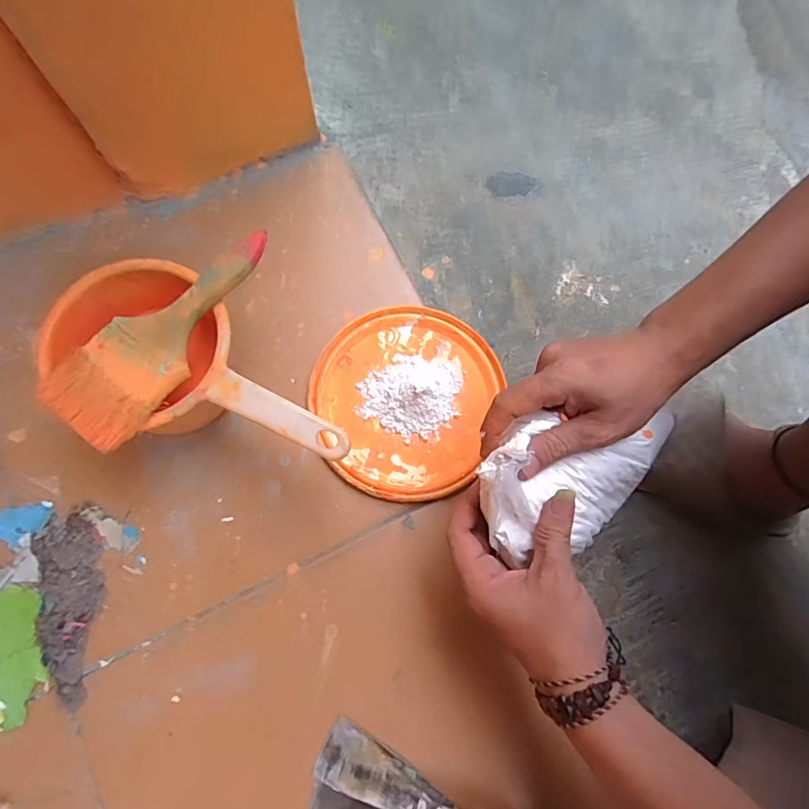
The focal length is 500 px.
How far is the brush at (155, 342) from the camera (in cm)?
35.4
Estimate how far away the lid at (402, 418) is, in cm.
44.4
